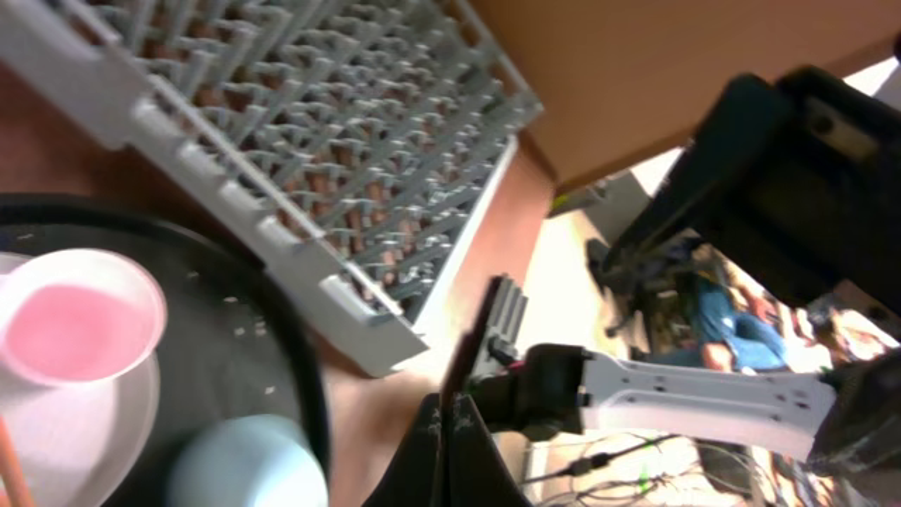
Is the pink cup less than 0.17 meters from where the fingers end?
nope
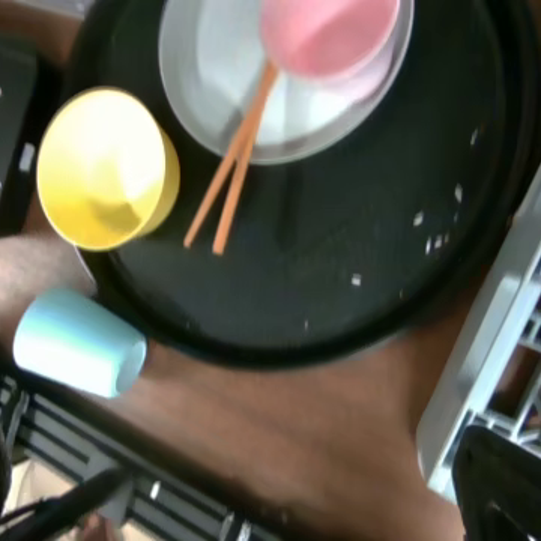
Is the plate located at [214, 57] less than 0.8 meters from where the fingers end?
yep
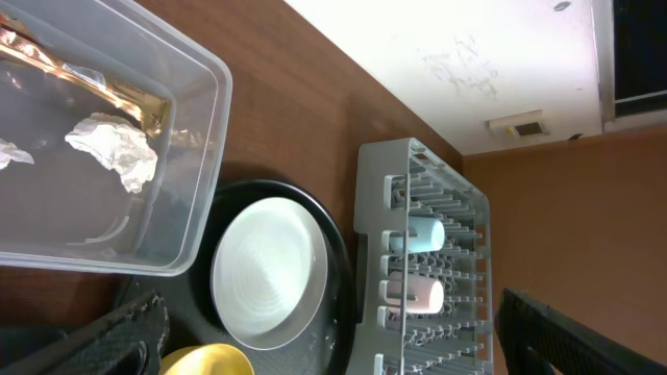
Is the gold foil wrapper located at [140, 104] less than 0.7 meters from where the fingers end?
yep
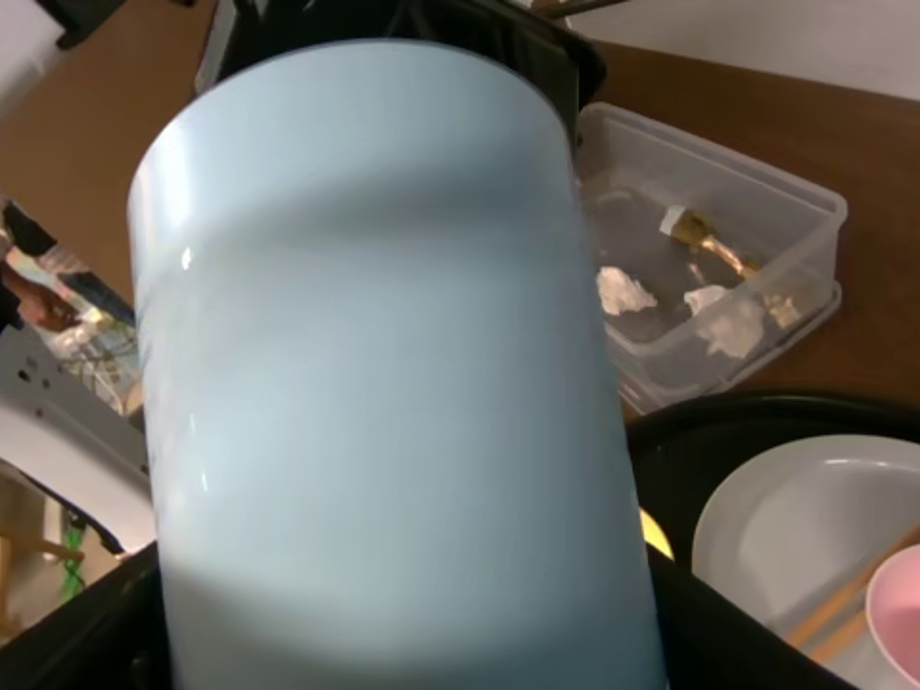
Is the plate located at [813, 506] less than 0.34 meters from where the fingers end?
nope
